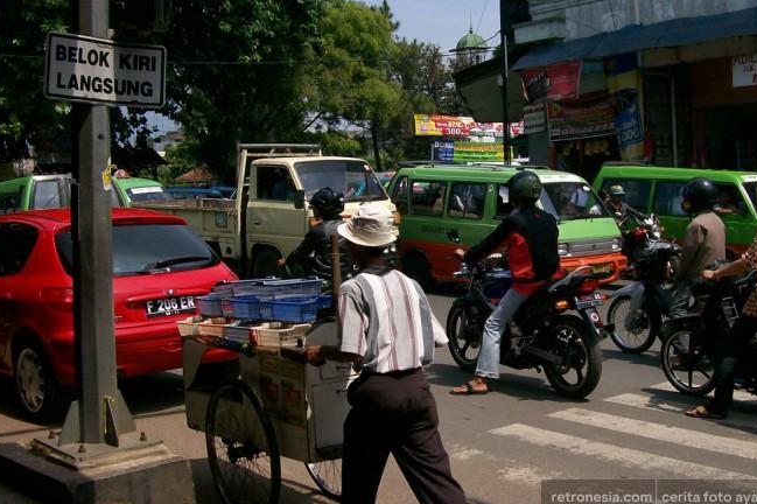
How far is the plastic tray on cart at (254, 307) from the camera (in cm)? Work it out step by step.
Opposite edges: (231, 305), (272, 305)
True size ≈ 22.3 cm
Size in pixels = 272 − 231 = 41 px
Focal length ≈ 970 px
Distance from the camera = focal length × true size / size in pixels = 970 × 22.3 / 41 = 527.6 cm
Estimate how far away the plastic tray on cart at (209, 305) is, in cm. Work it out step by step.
Opposite edges: (196, 305), (222, 305)
True size ≈ 15.2 cm
Size in pixels = 222 − 196 = 26 px
Distance from the camera = focal length × true size / size in pixels = 970 × 15.2 / 26 = 567.1 cm
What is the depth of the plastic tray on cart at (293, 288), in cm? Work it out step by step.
Opposite edges: (265, 289), (323, 285)
True size ≈ 33.8 cm
Size in pixels = √((323 − 265)² + (289 − 285)²) = 58 px
Distance from the camera = focal length × true size / size in pixels = 970 × 33.8 / 58 = 565.3 cm
